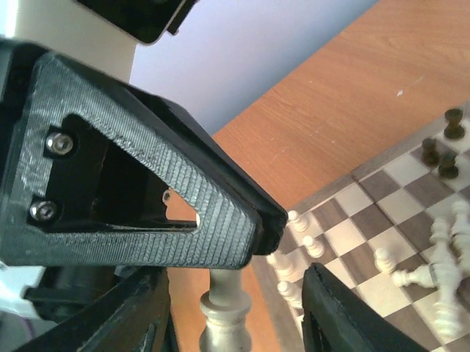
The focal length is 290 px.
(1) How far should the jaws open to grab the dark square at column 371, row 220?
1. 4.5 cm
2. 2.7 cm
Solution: 2
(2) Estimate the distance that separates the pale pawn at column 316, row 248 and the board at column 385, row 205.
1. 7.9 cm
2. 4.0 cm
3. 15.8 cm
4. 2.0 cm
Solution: 1
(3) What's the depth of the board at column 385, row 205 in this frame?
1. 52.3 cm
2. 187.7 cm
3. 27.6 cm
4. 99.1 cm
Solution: 3
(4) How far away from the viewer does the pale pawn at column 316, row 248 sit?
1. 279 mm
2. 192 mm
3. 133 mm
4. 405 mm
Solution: 1
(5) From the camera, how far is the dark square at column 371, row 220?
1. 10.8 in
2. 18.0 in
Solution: 1
